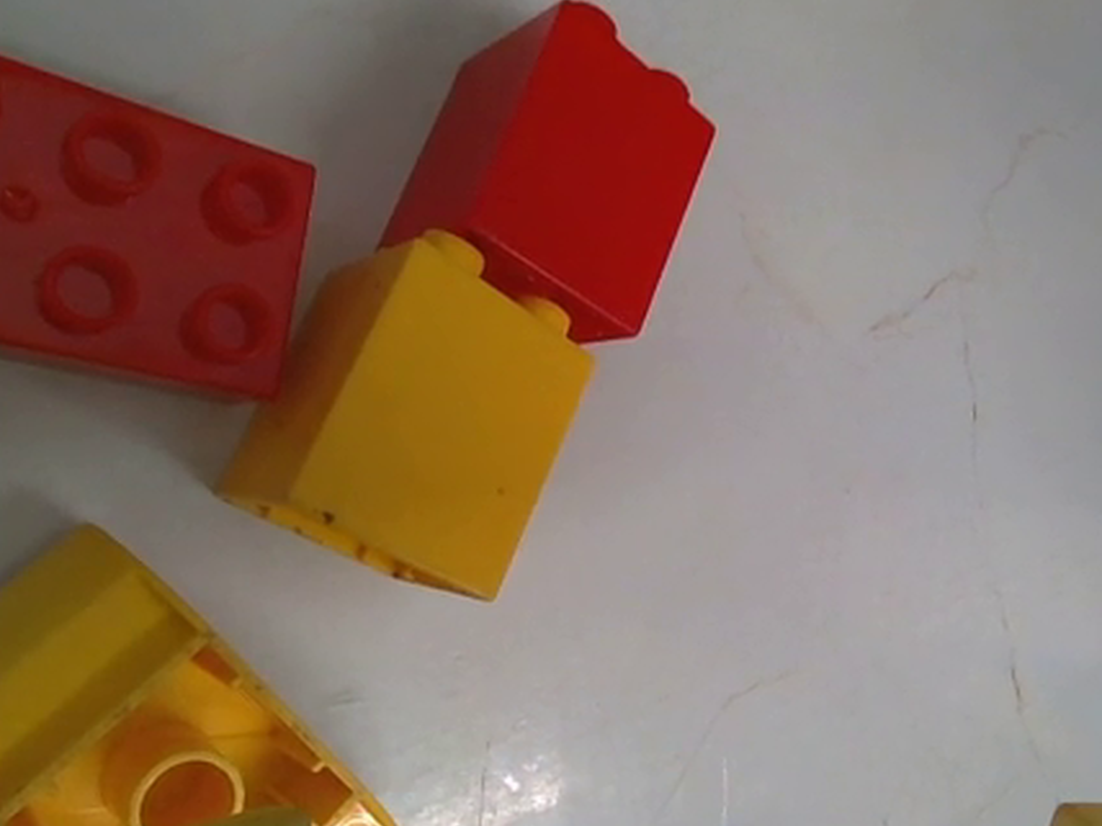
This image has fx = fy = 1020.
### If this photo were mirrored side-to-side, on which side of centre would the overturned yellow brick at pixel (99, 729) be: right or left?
right

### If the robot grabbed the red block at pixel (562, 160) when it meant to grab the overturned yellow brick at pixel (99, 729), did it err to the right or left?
right

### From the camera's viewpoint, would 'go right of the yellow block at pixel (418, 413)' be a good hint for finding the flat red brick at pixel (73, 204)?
no

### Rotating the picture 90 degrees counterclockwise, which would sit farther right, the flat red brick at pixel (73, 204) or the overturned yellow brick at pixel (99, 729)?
the overturned yellow brick

